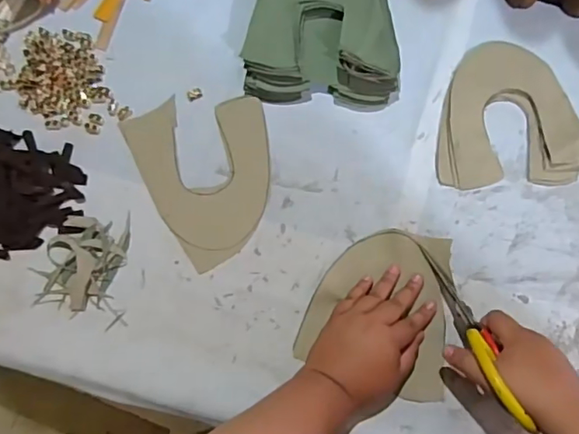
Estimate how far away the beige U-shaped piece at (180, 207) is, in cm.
58.9
